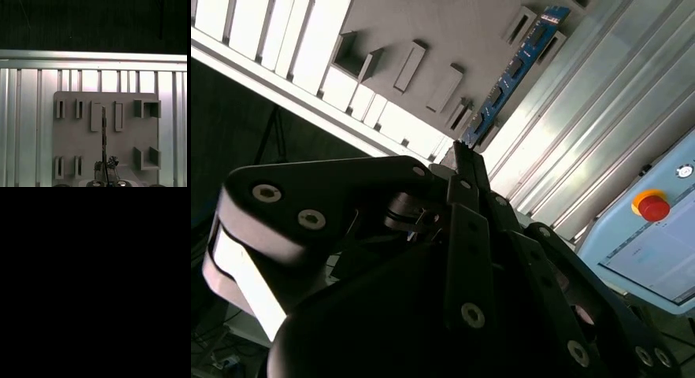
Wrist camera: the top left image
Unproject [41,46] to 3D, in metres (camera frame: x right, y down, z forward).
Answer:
(-0.315, -0.286, 1.161)

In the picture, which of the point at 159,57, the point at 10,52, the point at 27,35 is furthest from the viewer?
the point at 27,35

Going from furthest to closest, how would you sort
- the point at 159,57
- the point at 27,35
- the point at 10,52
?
the point at 27,35, the point at 159,57, the point at 10,52

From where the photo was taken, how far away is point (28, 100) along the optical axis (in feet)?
1.231

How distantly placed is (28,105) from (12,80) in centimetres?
5.6

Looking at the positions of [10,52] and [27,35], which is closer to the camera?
[10,52]

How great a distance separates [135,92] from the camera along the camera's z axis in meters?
0.396

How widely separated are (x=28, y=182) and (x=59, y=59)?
24.5cm

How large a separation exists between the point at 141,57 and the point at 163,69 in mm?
54

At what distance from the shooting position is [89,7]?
3.936 feet

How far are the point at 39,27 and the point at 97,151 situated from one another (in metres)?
0.998

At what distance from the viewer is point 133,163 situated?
1.272ft

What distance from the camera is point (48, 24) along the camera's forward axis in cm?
117.0

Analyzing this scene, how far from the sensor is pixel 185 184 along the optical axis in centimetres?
40.2

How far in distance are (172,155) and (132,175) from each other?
11.6cm

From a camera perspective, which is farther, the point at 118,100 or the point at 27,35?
the point at 27,35

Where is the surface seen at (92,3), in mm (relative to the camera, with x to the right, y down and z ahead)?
(-5, -567, 1203)

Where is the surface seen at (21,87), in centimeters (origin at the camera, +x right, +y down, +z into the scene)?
(-14.0, -1.2, 37.5)

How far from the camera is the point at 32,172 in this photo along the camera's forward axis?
37.3cm

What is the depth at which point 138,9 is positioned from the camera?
1230 mm

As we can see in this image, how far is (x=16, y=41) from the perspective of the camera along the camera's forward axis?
3.767 ft

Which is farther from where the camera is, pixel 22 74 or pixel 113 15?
pixel 113 15

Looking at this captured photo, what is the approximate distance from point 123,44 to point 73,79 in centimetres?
89.6
